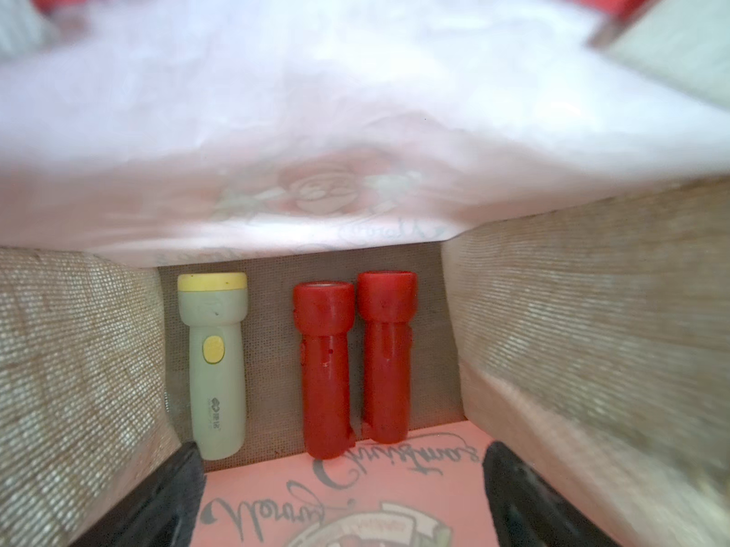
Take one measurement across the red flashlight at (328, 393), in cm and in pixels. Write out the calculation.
Real span ≈ 12.3 cm
Opposite edges: (323, 281), (331, 457)
Span in pixels = sqrt((331 - 323)^2 + (457 - 281)^2) = 176 px
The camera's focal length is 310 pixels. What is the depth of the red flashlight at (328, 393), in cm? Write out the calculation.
Depth = focal length * real span / span in pixels = 310 * 12.3 / 176 = 21.7 cm
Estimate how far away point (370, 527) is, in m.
0.180
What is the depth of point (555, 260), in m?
0.135
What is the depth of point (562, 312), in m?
0.128
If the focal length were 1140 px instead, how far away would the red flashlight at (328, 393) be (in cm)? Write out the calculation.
Depth = focal length * real span / span in pixels = 1140 * 12.3 / 176 = 79.7 cm
